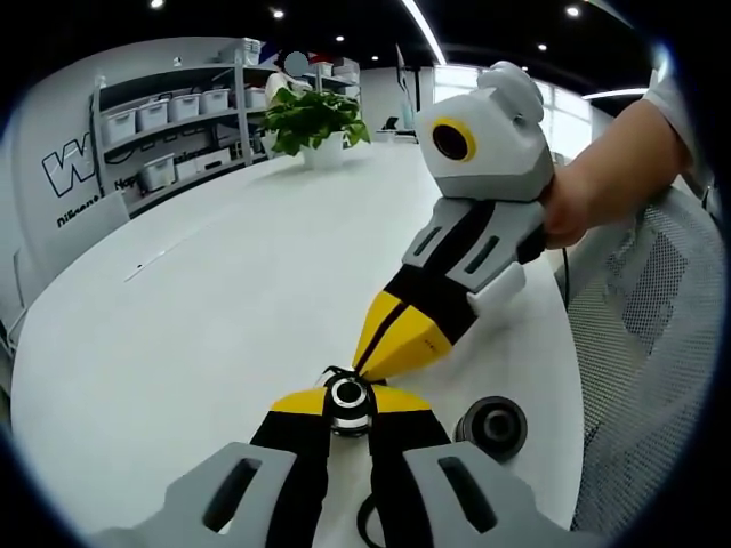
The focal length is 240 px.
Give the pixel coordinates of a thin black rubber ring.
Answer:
(332, 373)

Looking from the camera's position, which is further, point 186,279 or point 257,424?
point 186,279

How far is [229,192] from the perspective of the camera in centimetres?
61.2

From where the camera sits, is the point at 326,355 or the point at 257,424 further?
the point at 326,355

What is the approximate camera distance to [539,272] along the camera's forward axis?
0.775 feet

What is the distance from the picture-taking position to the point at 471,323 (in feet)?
0.36

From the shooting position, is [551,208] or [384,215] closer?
[551,208]

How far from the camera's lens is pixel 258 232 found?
344mm

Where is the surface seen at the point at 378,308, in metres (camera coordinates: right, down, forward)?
(0.011, 0.018, 0.137)

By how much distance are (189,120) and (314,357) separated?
225.0 centimetres

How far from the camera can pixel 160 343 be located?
166mm

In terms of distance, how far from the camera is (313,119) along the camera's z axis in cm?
61.2

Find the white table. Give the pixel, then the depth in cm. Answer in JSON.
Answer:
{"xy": [205, 285], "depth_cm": 23.7}

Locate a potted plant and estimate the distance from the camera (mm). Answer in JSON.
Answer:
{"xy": [310, 114], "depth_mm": 599}

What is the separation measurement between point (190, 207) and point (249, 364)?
62.7cm

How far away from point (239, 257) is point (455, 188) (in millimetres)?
263

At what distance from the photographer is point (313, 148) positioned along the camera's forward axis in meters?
0.69

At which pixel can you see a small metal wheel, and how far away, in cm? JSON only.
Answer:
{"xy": [350, 394], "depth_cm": 12.4}

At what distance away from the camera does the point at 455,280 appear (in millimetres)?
113

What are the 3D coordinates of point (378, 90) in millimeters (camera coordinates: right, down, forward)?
(426, -4189, 4201)

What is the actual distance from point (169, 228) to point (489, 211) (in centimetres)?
60.0
